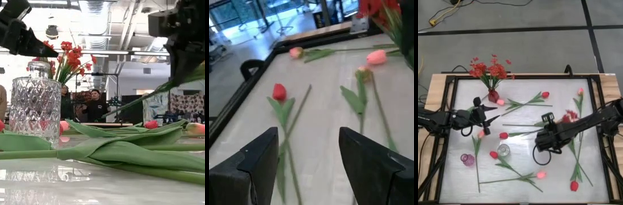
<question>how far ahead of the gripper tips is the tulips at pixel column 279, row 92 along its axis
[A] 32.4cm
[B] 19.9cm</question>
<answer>[A]</answer>
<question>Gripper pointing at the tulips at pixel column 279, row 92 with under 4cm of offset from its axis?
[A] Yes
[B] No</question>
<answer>[B]</answer>
